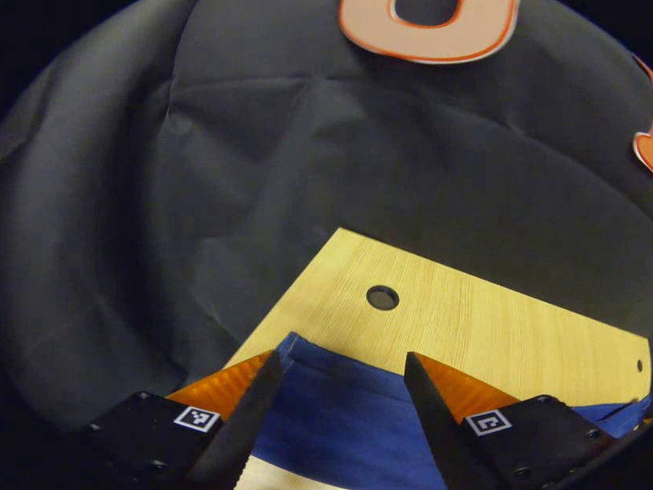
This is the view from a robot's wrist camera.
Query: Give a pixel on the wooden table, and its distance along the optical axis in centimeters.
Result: (x=473, y=318), 39 centimetres
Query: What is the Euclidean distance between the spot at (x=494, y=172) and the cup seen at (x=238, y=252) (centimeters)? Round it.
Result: I can't spot any cup.
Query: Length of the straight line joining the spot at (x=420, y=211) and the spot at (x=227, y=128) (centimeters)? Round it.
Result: Straight line: 43 centimetres.
